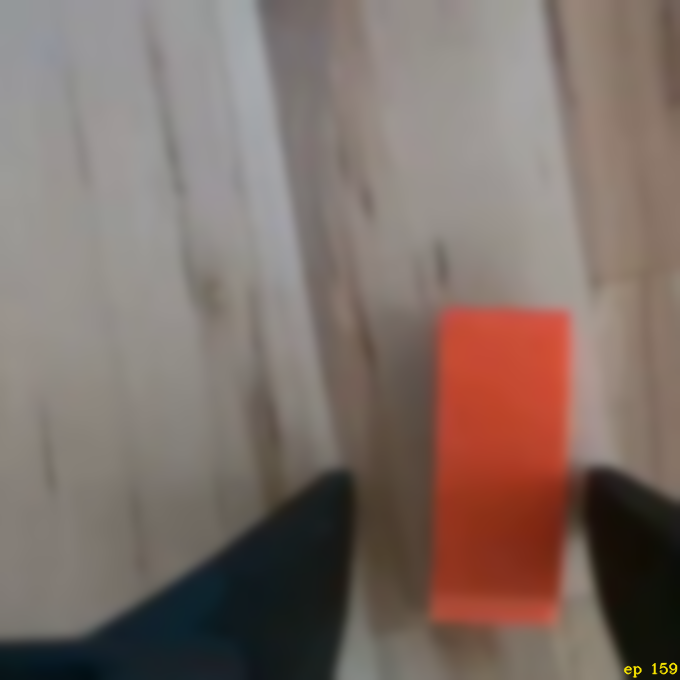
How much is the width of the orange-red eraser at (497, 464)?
1.7 cm

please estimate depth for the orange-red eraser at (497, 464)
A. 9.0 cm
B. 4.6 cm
A.

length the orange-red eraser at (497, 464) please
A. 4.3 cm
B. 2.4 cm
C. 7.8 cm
A.

